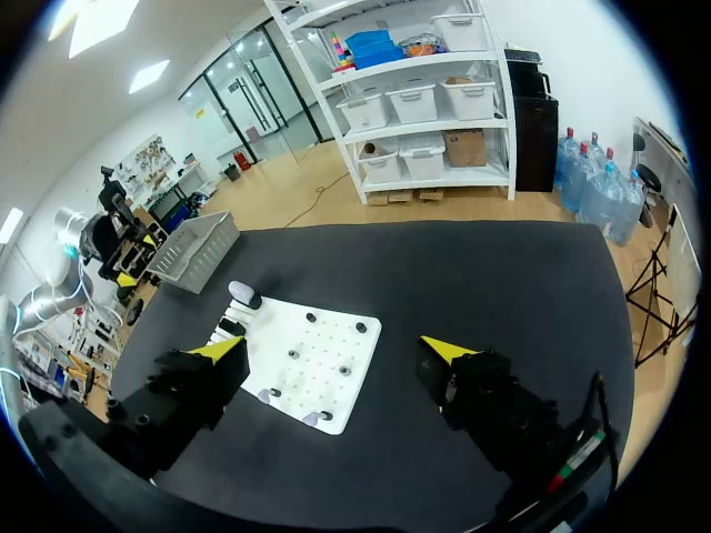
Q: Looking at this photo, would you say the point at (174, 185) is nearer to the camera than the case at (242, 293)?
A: No
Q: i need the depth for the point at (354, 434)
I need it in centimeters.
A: About 20.8 centimeters
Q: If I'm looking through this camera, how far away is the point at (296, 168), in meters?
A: About 2.995 meters
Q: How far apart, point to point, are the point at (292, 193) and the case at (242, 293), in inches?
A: About 89.6 inches
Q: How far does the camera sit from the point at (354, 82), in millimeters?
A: About 1468 millimeters
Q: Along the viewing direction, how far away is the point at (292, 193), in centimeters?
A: About 247.1 centimeters
